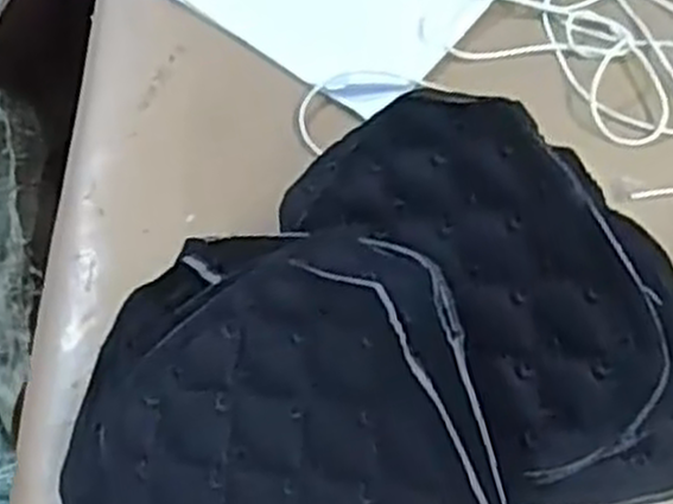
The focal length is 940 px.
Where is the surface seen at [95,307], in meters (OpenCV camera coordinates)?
(-0.085, 0.020, 0.328)

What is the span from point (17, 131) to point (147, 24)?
381mm

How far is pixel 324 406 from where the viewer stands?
0.239 m

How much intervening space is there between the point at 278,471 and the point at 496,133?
0.345ft

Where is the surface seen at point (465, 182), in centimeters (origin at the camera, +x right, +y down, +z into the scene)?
(3.5, -1.9, 25.7)

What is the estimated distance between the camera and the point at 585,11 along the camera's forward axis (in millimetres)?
382

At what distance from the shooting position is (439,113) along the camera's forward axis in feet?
0.859

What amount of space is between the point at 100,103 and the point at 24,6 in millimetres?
242

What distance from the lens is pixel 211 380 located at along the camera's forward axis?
0.246m

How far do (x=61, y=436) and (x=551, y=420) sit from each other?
0.496 feet

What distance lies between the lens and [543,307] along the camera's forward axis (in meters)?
0.248

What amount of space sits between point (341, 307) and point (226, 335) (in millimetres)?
33

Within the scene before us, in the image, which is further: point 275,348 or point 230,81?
point 230,81

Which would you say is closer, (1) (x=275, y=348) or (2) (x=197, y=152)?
(1) (x=275, y=348)

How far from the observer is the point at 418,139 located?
0.868ft

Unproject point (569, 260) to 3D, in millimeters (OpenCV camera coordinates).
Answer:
(59, 2, 243)

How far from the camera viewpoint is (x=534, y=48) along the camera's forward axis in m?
0.374

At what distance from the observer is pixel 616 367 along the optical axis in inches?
9.49

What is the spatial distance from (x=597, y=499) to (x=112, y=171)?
208 millimetres

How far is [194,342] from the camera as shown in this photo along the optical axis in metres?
0.249
